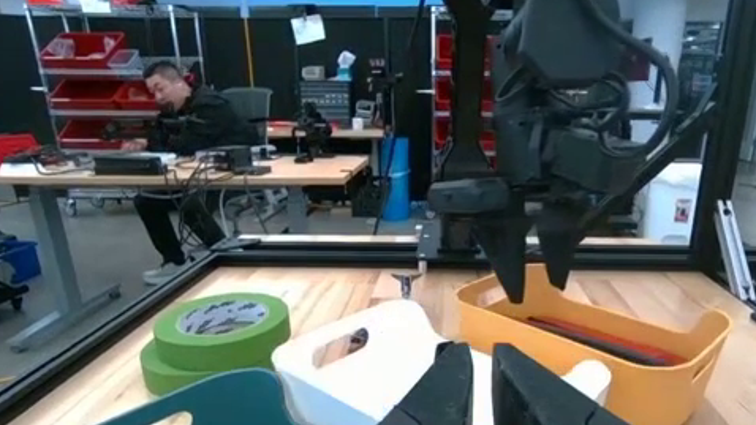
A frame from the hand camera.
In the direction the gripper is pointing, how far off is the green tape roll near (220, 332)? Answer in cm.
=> Something like 31.2 centimetres.
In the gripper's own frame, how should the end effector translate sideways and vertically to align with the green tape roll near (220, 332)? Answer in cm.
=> Move the gripper 20.4 centimetres to the left and 14.2 centimetres down.
